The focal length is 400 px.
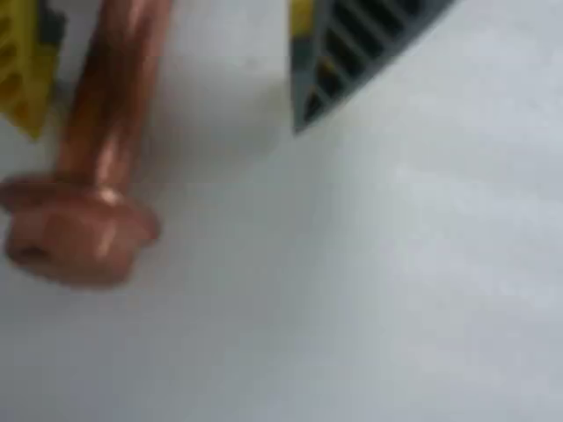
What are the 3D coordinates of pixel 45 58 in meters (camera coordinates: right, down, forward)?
(-0.054, -0.035, 0.092)

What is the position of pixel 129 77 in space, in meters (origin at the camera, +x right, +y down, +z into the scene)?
(-0.039, -0.035, 0.104)

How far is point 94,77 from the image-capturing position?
0.10 metres

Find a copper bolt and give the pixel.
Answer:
(92, 185)

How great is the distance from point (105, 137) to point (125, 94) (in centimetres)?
1.3

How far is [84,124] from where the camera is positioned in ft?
0.33

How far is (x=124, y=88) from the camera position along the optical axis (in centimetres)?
10.4

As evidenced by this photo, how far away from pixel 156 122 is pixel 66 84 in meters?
0.03

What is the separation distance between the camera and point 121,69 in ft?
0.34

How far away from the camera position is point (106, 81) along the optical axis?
10.2 cm

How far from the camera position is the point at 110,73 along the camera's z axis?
0.335 feet

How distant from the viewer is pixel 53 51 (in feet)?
0.31

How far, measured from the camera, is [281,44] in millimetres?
115
